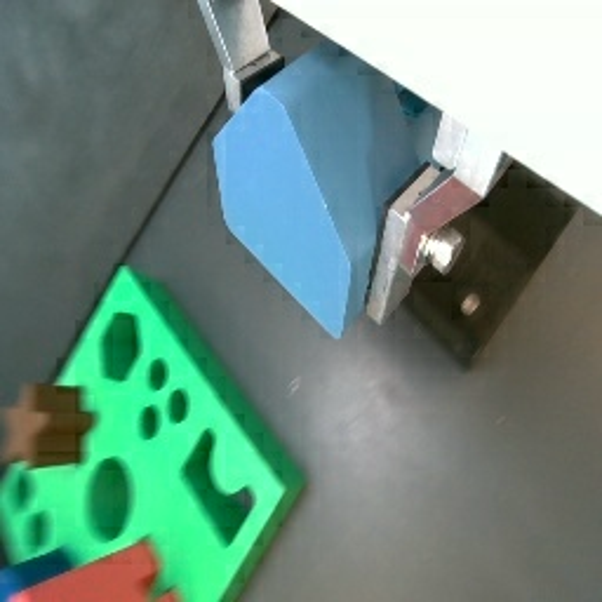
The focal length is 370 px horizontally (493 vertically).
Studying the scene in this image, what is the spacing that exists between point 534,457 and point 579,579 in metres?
0.06

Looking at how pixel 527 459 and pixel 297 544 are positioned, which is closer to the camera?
pixel 527 459

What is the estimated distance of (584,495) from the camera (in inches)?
9.58

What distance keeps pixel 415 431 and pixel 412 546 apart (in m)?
0.06

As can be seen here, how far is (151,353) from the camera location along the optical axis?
33.2cm

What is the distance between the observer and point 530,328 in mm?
270

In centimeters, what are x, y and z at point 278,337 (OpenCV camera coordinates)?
(-1.4, 2.4, 34.3)

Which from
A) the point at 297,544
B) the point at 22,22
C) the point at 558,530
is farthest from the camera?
the point at 22,22

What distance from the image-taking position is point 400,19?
74 mm

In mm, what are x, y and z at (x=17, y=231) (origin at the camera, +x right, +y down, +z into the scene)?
(-295, -58, 389)

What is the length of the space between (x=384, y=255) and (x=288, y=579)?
26.2 centimetres

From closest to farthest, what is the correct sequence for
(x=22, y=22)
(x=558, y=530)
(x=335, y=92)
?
(x=335, y=92) → (x=558, y=530) → (x=22, y=22)

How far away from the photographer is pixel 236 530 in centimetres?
29.9

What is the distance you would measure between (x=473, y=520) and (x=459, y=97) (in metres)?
0.26

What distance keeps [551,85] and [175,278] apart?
38.1 centimetres

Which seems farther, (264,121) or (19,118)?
(19,118)

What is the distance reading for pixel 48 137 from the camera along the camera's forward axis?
1.230 ft

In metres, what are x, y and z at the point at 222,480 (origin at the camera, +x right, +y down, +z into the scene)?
(-0.056, 0.104, 0.287)

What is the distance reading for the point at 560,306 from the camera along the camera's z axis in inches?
10.45

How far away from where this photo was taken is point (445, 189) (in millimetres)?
104

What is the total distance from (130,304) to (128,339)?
4.8 centimetres

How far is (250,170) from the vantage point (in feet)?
0.46

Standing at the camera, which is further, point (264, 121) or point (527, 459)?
point (527, 459)
